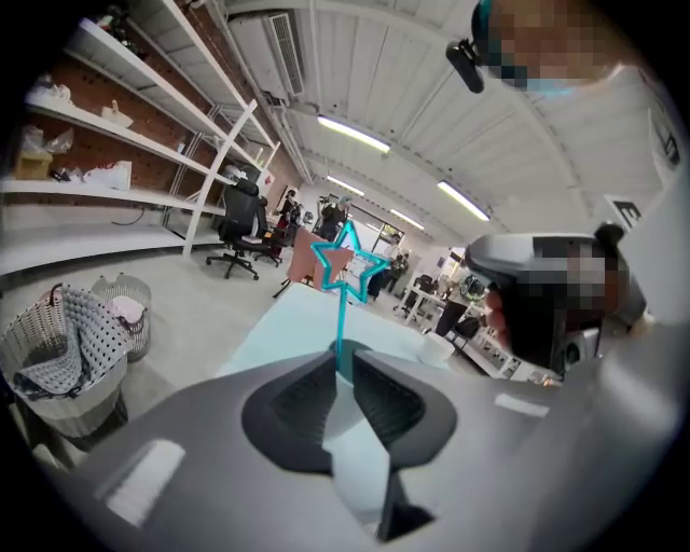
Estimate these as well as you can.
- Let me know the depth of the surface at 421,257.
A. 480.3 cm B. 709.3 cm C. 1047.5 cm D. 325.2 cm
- A.
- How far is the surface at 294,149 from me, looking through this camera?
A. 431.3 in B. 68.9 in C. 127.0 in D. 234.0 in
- C.
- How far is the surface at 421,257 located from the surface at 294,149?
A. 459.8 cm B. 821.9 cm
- A.
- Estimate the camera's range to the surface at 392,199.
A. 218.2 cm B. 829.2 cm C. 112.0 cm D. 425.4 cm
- D.
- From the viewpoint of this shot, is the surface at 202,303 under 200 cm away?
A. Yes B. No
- A.
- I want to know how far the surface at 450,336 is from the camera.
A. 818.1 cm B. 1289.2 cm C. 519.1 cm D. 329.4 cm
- D.
